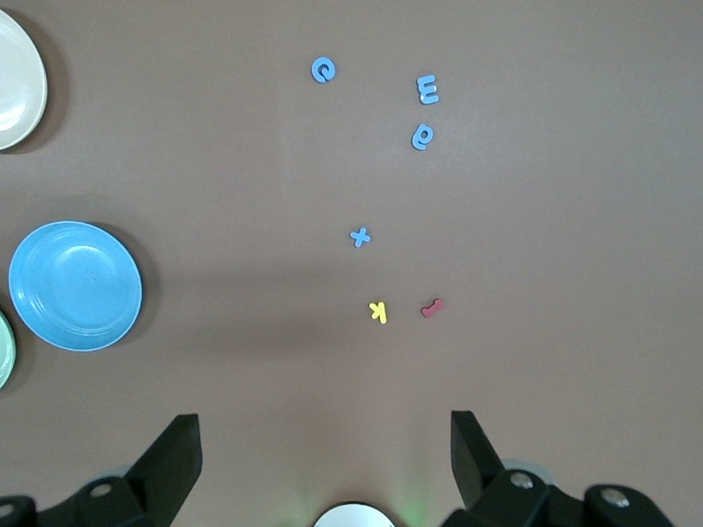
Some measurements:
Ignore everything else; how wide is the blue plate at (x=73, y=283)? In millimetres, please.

195

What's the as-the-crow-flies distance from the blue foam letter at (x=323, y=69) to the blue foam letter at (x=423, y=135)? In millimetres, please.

168

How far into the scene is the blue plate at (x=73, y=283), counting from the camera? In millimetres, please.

643

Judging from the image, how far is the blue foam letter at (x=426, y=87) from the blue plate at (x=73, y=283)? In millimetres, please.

600

